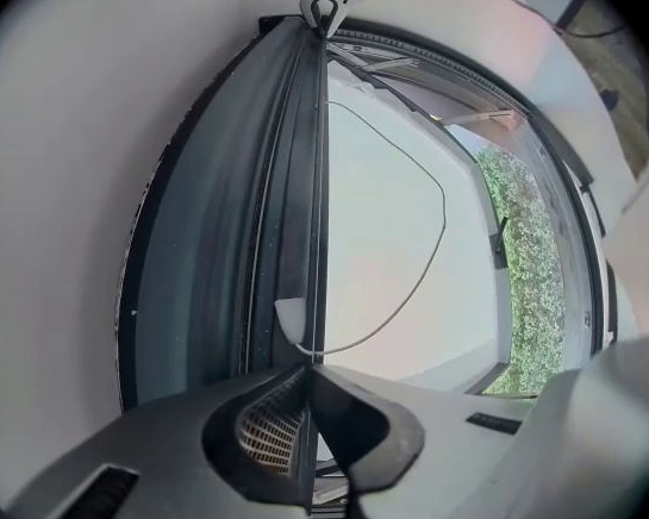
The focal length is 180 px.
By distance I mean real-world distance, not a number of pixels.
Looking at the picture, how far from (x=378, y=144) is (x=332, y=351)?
419mm

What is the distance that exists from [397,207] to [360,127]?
7.99 inches

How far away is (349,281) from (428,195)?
0.320m

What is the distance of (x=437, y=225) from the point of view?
1.259ft

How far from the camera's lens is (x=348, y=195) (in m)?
0.288

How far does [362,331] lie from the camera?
0.240 meters

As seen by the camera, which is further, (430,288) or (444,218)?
(444,218)

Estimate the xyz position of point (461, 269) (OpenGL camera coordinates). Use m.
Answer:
(0.342, -0.020, -0.394)

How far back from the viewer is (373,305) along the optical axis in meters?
0.258

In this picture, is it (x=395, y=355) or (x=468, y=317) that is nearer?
(x=395, y=355)

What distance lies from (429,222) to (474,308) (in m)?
0.268

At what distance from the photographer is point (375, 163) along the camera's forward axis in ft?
1.120

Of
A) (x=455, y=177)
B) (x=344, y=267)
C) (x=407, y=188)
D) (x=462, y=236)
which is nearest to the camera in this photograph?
(x=344, y=267)

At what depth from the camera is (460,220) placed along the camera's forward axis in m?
0.449

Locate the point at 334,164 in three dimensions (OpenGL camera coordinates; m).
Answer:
(0.018, 0.163, -0.293)

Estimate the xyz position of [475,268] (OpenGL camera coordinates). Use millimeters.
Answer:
(432, -18, -435)

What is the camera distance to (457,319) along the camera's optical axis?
348mm

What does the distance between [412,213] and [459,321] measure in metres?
0.267

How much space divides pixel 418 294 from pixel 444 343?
133mm

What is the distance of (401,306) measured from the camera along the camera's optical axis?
0.922ft

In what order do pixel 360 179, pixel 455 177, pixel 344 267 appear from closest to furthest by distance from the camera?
1. pixel 344 267
2. pixel 360 179
3. pixel 455 177

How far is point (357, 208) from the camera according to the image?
29.0 cm
